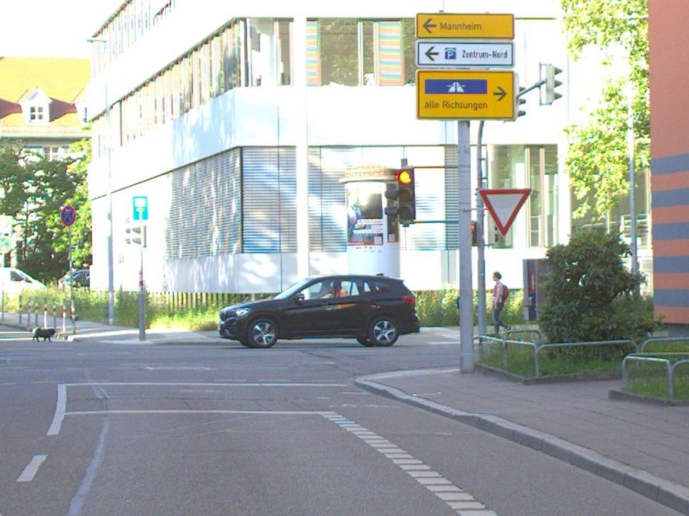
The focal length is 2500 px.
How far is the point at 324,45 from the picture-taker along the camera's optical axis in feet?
227

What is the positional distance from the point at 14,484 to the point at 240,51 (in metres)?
59.5

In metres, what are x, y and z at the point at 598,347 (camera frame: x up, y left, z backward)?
(-1.24, -3.52, -34.77)

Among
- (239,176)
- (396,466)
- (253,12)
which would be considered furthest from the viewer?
(239,176)

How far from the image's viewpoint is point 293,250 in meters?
73.0

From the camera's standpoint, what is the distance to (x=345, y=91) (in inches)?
2889

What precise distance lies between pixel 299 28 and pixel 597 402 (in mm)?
46835

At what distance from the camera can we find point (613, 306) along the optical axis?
34.9 m

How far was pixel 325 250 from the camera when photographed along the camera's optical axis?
69257 mm

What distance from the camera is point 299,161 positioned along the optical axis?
2883 inches

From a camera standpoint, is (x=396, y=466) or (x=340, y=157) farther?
(x=340, y=157)

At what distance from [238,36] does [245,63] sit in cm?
91

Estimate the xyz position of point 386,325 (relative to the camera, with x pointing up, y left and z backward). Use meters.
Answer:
(-1.46, -0.94, -54.86)

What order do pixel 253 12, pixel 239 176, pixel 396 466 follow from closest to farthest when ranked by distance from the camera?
pixel 396 466 < pixel 253 12 < pixel 239 176

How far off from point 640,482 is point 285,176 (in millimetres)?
54766

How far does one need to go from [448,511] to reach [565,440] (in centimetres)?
641

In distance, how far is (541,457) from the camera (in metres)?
21.4

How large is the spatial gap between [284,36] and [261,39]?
68 centimetres

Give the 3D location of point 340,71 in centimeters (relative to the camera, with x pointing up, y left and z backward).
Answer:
(545, 11, -7364)

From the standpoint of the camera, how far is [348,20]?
74.0 m

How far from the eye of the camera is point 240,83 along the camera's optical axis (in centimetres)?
7785

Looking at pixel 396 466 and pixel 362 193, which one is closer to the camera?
pixel 396 466
